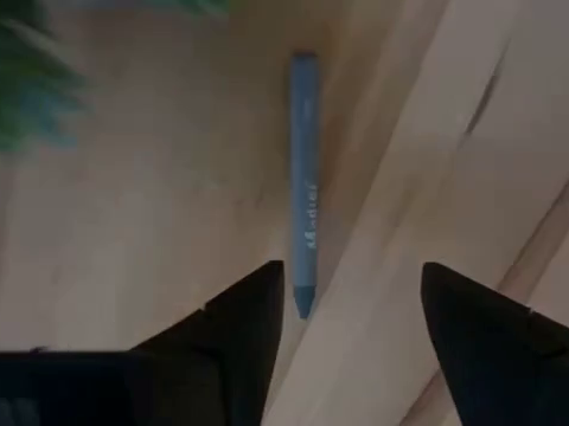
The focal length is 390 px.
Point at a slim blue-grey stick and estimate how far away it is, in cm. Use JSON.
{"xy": [304, 72], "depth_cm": 11.4}
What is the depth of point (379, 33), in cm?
11.3
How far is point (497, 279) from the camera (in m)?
0.136
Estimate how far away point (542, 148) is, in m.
0.122
